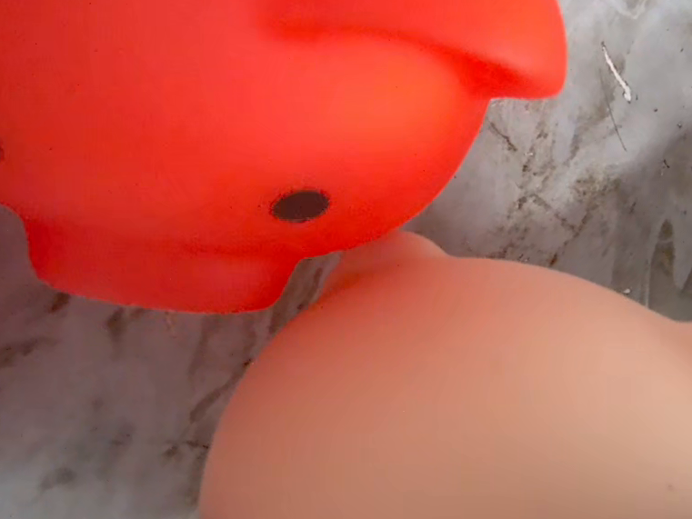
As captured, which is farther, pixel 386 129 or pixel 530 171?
pixel 530 171

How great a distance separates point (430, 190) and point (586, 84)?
10.7 cm

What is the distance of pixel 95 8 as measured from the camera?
6.9 centimetres

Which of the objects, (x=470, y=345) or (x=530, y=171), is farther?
(x=530, y=171)

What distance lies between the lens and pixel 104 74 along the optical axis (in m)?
0.07

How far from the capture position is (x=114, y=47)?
70 millimetres

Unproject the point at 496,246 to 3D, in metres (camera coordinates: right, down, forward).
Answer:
(0.045, -0.003, 0.173)

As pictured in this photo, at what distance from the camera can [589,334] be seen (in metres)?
0.09

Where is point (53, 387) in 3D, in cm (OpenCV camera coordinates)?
(-6.2, 2.6, 15.7)

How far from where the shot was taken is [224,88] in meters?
0.07

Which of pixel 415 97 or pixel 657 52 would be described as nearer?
pixel 415 97

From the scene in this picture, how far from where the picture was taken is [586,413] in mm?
81

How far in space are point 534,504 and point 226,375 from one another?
0.326ft

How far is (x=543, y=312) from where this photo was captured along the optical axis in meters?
0.09

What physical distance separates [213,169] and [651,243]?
0.15 metres

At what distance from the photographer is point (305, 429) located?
88mm

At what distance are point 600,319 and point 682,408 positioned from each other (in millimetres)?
17

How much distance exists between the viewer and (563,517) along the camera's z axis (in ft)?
0.25

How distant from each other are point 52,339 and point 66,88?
0.318 feet

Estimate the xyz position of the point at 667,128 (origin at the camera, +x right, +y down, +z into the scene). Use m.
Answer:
(0.106, -0.040, 0.182)

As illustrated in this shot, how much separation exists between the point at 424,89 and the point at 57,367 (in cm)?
11.4
